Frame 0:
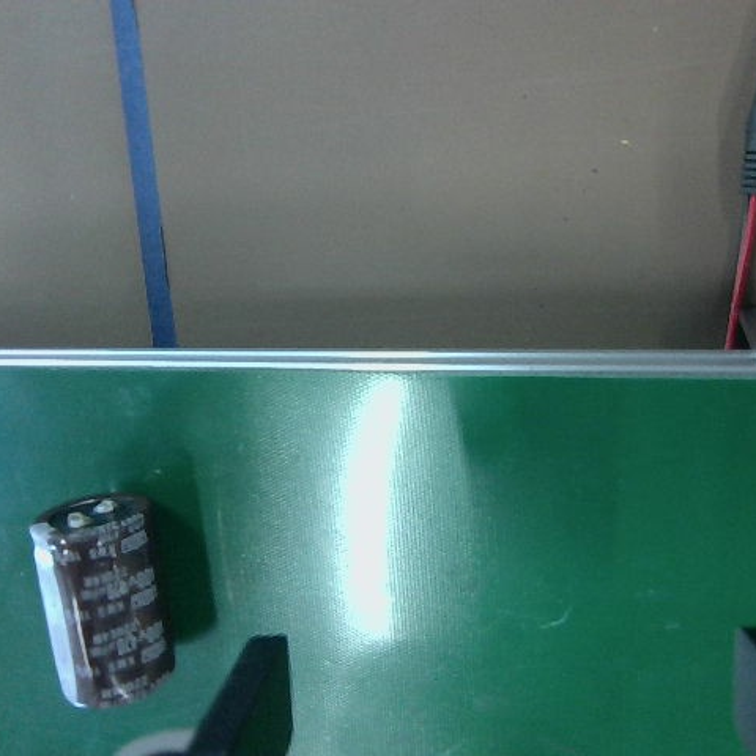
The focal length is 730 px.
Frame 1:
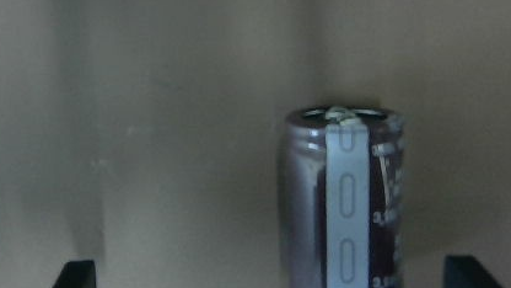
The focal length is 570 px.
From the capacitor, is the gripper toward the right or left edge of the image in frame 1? Left.
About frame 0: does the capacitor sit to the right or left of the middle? Left.
